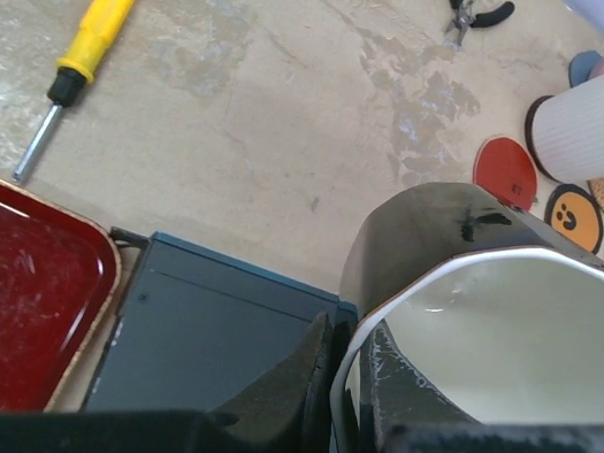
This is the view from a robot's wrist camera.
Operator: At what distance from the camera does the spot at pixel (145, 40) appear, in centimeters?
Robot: 32.6 centimeters
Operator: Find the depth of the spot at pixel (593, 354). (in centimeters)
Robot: 12.5 centimeters
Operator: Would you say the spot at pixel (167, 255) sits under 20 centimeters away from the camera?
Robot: No
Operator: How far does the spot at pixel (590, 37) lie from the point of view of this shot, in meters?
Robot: 0.521 meters
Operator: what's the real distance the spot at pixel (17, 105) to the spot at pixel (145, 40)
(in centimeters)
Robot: 8.2 centimeters
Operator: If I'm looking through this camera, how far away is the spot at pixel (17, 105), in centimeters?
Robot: 29.4 centimeters
